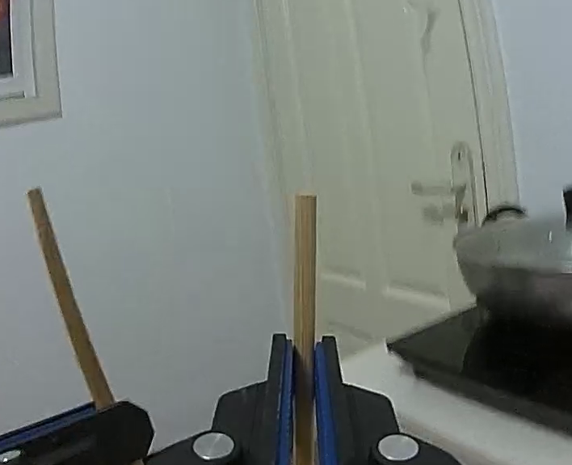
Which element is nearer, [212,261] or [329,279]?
[329,279]

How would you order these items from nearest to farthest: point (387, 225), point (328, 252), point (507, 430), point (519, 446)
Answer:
1. point (519, 446)
2. point (507, 430)
3. point (387, 225)
4. point (328, 252)

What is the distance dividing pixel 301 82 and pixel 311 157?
0.734 feet

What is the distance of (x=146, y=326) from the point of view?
1569mm

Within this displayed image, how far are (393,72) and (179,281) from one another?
95.2cm

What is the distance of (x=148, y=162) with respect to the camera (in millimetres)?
1538

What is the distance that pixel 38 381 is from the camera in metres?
1.403

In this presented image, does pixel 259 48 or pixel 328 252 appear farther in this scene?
pixel 259 48

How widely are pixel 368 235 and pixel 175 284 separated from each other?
0.669 m

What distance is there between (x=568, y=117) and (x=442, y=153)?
12.40 inches

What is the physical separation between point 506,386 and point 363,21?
0.970 m

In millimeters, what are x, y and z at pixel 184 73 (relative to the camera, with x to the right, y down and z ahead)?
(-335, -521, 1568)

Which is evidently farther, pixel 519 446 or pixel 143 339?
pixel 143 339

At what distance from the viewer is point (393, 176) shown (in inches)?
45.95

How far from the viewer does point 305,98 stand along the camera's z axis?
1432 millimetres

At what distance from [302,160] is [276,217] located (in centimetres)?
28.8

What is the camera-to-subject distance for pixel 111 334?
1513mm

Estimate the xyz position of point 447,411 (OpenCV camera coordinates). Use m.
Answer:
(0.162, 0.182, 0.467)

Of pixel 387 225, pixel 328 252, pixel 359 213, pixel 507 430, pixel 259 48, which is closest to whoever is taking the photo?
pixel 507 430

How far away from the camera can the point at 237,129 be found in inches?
65.65

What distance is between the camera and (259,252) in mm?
1739

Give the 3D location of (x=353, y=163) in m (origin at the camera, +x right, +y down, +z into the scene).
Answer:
(0.176, -0.180, 1.298)

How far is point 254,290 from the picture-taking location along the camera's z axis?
1741 millimetres
